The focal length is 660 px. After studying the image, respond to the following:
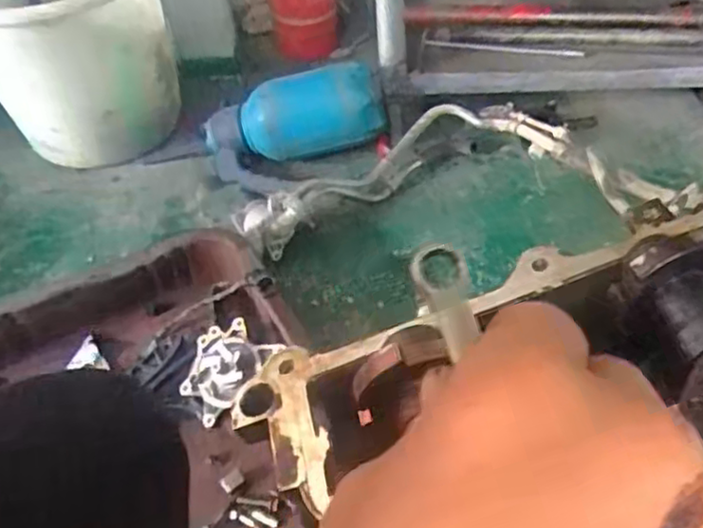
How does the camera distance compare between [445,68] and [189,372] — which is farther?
[445,68]

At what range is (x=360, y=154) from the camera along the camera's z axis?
1118 mm

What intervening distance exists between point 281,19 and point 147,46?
0.35 metres

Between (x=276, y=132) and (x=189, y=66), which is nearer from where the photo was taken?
(x=276, y=132)

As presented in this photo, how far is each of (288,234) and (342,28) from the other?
53.4cm

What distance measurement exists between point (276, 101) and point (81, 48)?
269 millimetres

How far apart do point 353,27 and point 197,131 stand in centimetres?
39.6

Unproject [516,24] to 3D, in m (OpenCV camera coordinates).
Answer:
(0.276, -0.403, 1.068)

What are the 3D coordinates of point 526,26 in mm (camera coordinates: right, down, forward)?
(294, -403, 1074)

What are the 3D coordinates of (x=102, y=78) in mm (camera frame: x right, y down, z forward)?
(-342, -260, 962)

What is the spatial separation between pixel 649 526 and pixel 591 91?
1079 mm

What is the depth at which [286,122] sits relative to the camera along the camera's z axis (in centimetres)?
105.6

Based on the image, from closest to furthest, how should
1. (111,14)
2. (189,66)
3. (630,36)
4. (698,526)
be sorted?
1. (698,526)
2. (111,14)
3. (630,36)
4. (189,66)

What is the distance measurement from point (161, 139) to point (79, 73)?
158 mm

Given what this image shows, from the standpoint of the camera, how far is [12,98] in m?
1.00

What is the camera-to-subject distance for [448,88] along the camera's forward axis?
106.7cm

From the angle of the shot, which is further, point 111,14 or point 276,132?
point 276,132

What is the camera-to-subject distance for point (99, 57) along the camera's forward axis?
0.96m

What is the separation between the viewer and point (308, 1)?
1.22 m

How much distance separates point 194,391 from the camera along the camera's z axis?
0.81 meters

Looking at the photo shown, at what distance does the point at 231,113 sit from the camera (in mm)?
1060

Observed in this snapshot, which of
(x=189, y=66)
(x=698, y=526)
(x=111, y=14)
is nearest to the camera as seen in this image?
(x=698, y=526)

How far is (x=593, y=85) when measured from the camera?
105.5 centimetres
